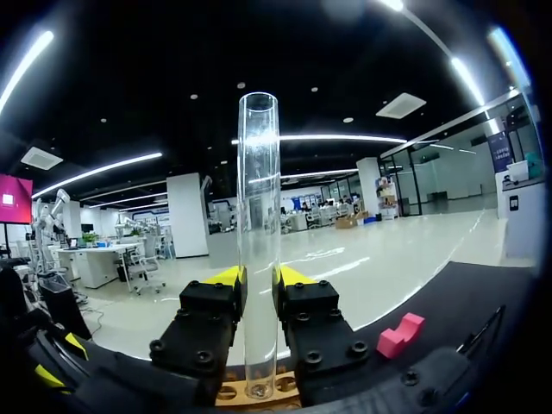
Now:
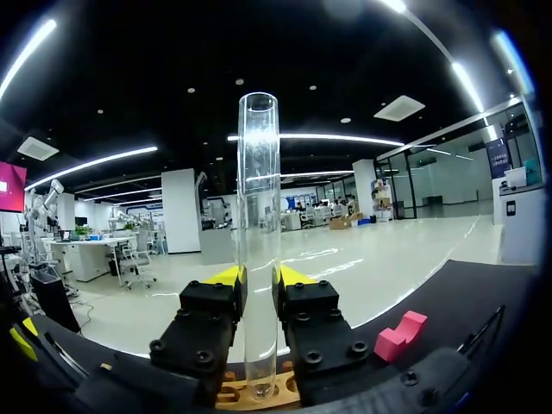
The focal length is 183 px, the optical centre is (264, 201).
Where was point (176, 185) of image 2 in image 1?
[181, 190]
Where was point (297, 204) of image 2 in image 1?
[303, 205]
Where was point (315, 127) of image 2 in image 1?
[317, 127]
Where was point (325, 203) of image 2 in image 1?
[331, 203]
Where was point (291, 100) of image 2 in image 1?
[291, 101]
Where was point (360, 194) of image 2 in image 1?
[365, 192]
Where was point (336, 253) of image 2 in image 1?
[341, 252]
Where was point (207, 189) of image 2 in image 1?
[212, 192]
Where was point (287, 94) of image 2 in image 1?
[288, 96]
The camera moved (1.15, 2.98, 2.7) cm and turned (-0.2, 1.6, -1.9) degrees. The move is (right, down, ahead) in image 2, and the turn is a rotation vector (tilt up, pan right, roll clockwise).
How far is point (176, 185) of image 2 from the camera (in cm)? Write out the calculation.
Match in image 1: (181, 190)
Lens distortion: too large to triangulate
Depth: about 473.4 cm
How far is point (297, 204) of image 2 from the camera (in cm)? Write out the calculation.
Match in image 1: (303, 205)
Lens distortion: small
Corrected for the turn = (303, 205) rotated by (0.2, -1.6, 1.9) degrees = (298, 206)
Shift in y = 206 - 204 = 2 px, too small to triangulate
Depth: about 614.1 cm
